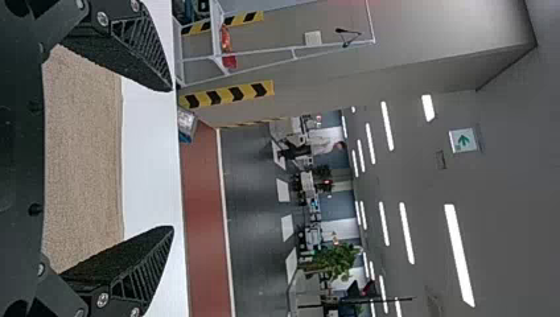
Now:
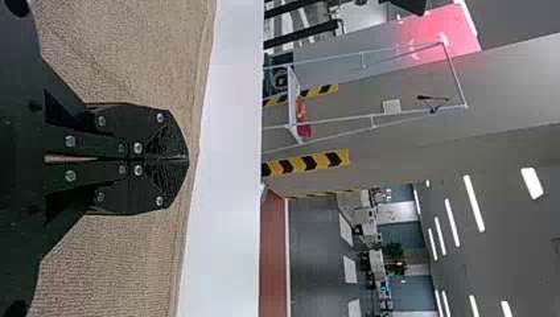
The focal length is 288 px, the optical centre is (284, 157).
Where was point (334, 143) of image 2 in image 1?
[260, 74]
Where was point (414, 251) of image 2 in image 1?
[340, 171]
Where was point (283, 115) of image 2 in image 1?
[207, 45]
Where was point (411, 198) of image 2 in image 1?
[339, 124]
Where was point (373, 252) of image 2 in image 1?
[304, 174]
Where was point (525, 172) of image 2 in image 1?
[424, 98]
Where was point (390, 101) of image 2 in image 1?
[311, 32]
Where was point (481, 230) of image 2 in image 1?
[391, 149]
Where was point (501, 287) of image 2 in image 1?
[401, 192]
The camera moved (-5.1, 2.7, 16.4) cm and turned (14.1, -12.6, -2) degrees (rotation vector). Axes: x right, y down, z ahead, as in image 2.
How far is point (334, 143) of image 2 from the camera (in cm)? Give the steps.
Match in image 1: (260, 74)
Lens distortion: small
Corrected for the turn = (260, 74) rotated by (-14.1, 12.6, 2) degrees = (325, 147)
Disparity in x = 325 − 334 = -9 px, too small to triangulate
Estimated depth ≈ 218.4 cm
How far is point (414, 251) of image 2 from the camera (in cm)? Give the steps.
Match in image 1: (340, 171)
Lens distortion: small
Corrected for the turn = (340, 171) rotated by (-14.1, 12.6, 2) degrees = (413, 252)
Disparity in x = 413 − 414 = -1 px, too small to triangulate
Estimated depth ≈ 1205.6 cm
